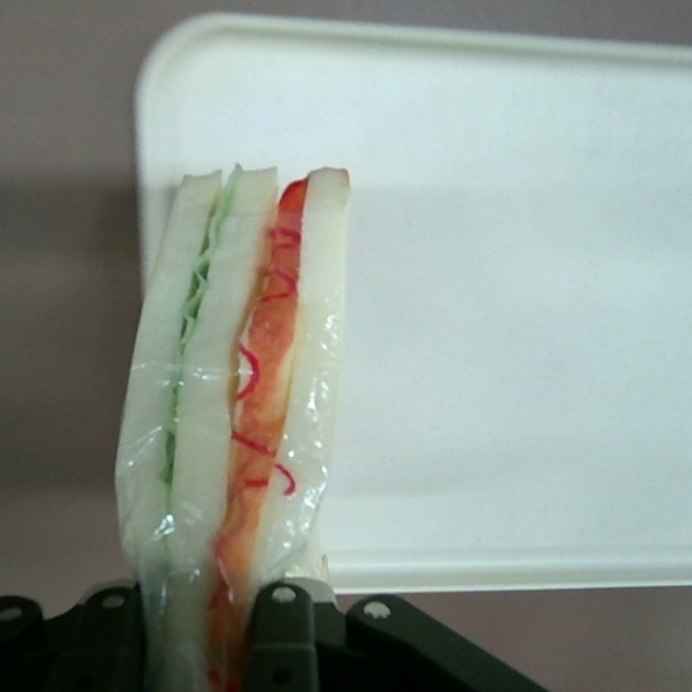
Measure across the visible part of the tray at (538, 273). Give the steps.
Real size ≈ 27.9 cm
Edge pixels: (456, 32), (456, 590)
Size in pixels = 590 − 32 = 558 px
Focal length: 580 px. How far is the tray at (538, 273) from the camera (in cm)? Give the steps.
Distance from the camera = focal length × real size ÷ size in pixels = 580 × 27.9 ÷ 558 = 29.0 cm
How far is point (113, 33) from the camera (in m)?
0.221
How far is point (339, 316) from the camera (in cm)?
13.9
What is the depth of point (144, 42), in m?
0.223
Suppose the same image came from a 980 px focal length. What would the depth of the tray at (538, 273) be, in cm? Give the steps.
Distance from the camera = focal length × real size ÷ size in pixels = 980 × 27.9 ÷ 558 = 49.0 cm
